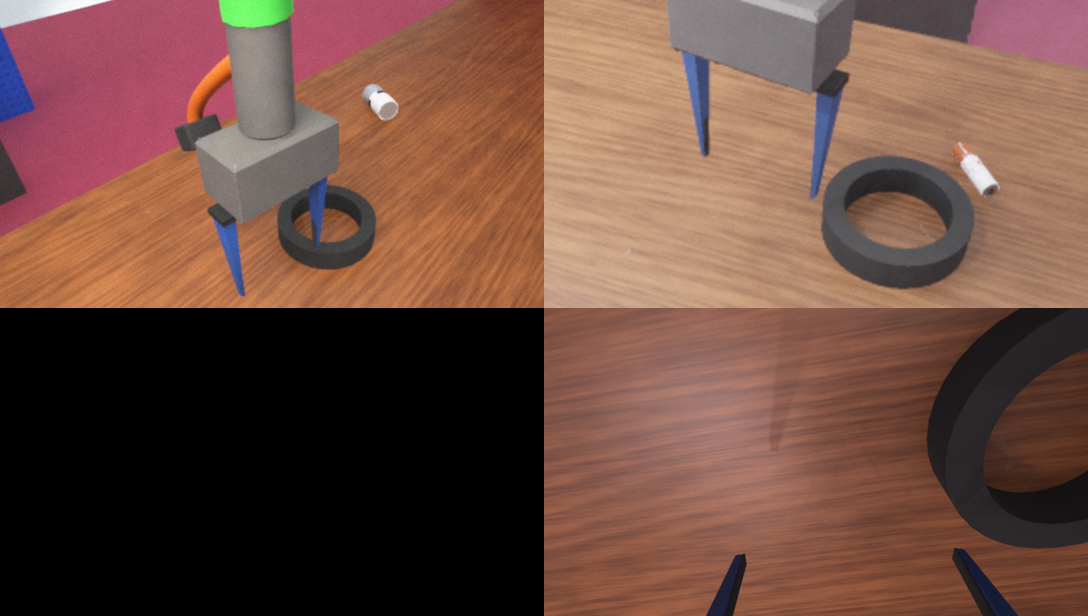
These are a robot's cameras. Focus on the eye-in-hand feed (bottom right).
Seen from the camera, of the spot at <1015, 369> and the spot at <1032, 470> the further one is the spot at <1032, 470>.
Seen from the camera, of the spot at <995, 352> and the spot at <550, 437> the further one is the spot at <550, 437>.
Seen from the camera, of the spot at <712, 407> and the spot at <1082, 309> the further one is the spot at <712, 407>.
